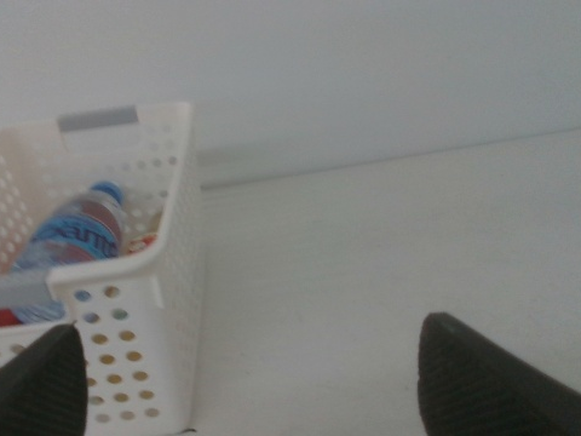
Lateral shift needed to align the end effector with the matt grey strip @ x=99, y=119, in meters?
left 0.122m
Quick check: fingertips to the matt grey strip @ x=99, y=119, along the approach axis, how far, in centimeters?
38.7cm
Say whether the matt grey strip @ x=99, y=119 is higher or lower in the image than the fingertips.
higher
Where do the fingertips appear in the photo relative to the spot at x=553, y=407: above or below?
above
